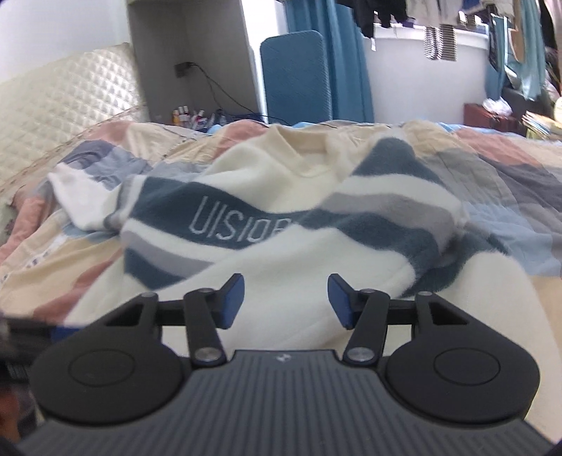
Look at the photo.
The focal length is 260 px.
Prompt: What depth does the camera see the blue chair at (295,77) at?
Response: It's roughly 1245 mm from the lens.

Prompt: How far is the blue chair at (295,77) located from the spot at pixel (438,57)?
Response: The distance is about 1023 mm.

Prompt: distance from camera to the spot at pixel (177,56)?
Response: 1244 mm or so.

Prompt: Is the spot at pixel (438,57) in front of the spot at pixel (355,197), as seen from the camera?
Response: Nope

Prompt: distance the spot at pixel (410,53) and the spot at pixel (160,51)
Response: It comes to 1845 mm.

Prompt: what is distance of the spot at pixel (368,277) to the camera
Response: 208 mm or so.

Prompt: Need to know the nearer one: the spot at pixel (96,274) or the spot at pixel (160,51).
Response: Looks like the spot at pixel (96,274).

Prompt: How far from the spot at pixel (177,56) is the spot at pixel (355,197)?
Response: Close to 1532 mm.

